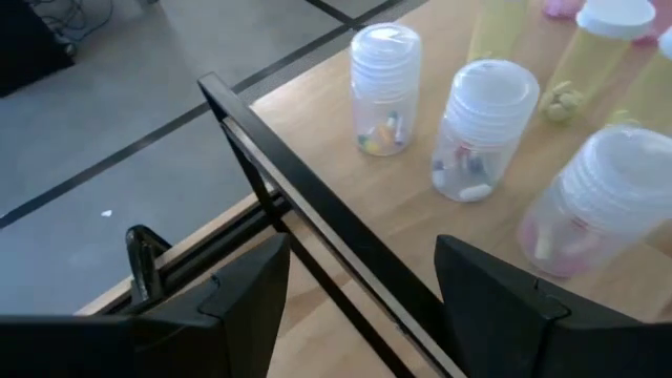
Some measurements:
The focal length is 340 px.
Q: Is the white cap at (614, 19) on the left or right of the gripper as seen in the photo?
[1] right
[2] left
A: 1
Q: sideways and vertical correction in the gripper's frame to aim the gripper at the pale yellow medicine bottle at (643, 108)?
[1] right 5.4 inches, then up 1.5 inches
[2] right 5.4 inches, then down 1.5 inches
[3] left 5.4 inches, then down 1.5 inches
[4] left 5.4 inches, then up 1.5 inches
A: 1
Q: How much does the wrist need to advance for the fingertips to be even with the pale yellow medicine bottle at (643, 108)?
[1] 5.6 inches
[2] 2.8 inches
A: 2
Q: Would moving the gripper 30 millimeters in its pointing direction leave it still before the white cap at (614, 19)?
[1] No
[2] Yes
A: 2
